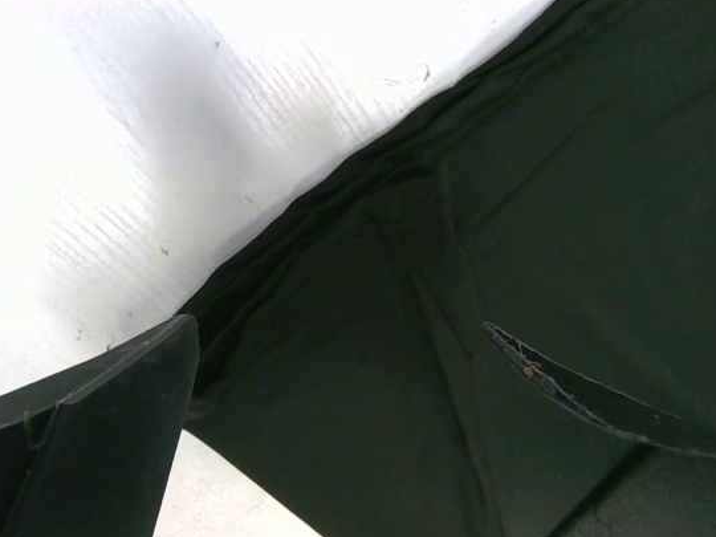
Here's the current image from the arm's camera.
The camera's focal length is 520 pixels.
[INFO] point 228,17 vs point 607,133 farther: Point 607,133
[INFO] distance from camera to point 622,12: 210 millimetres
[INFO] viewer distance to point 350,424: 249 millimetres
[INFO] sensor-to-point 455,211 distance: 221 millimetres
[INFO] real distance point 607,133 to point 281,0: 149 millimetres
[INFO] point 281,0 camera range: 173 millimetres
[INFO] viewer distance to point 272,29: 176 millimetres
